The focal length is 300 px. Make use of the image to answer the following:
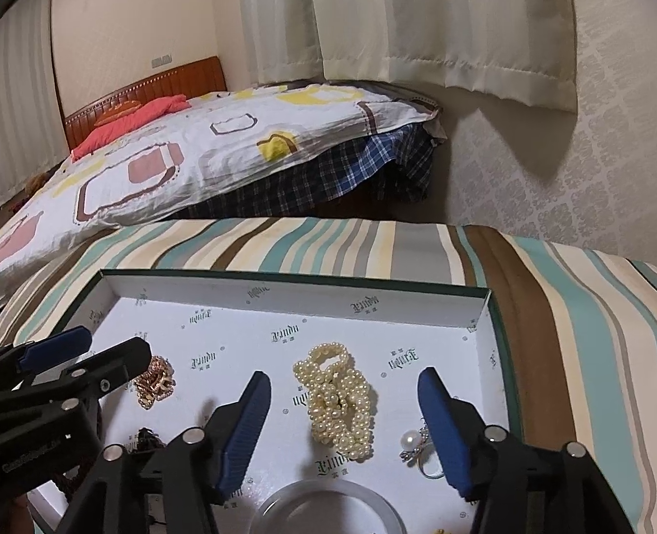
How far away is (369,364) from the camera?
167 millimetres

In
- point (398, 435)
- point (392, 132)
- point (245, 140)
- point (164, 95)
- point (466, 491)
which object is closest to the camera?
point (466, 491)

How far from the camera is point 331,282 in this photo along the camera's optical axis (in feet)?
0.600

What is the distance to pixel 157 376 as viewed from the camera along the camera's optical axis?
164 millimetres

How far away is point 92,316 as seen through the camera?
0.701ft

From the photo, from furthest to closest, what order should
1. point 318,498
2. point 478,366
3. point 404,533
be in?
point 478,366
point 318,498
point 404,533

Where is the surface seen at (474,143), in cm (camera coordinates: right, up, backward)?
(38.0, 34.3, -67.8)

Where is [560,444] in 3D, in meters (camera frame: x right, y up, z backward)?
(0.128, -0.093, -0.103)

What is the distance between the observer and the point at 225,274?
0.653 feet

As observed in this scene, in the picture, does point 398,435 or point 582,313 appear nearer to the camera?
point 398,435

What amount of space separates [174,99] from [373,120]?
1743mm

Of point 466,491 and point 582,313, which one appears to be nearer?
point 466,491

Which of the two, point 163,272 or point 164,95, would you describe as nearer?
point 163,272

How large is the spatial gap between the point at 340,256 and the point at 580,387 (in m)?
0.204

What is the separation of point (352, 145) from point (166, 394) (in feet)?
2.145

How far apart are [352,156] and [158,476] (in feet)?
2.305

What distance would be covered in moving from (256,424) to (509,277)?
8.40 inches

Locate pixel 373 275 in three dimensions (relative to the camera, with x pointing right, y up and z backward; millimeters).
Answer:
(33, -6, -217)

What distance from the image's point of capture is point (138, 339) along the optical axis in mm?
123

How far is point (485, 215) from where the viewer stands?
0.754m

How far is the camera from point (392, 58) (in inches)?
24.24

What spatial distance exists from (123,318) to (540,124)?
80.3 centimetres

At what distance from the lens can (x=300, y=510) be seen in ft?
0.342
